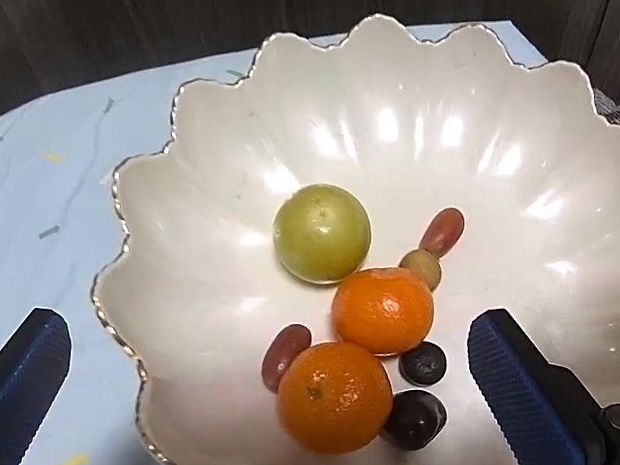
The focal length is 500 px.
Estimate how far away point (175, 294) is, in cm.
22.4
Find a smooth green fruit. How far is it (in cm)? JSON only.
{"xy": [322, 232], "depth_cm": 22.4}
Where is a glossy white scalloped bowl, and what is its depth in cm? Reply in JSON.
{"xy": [544, 141], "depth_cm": 26.1}
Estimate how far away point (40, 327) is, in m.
0.095
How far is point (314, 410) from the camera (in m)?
0.174
